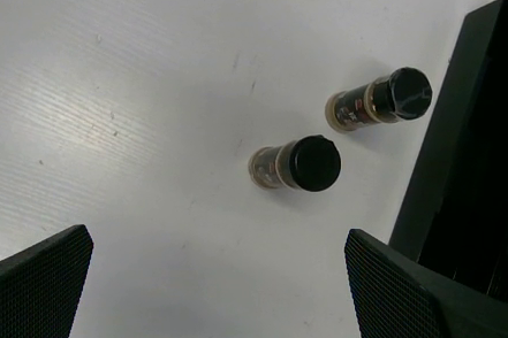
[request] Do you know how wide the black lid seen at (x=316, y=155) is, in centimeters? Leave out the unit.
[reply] 3.8
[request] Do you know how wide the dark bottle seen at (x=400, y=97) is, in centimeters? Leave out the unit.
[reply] 3.4
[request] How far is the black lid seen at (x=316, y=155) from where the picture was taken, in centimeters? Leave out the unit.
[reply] 32.2
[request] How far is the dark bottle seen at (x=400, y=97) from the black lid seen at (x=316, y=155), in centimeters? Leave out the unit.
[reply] 8.3
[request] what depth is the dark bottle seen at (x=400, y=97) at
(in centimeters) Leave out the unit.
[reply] 33.9
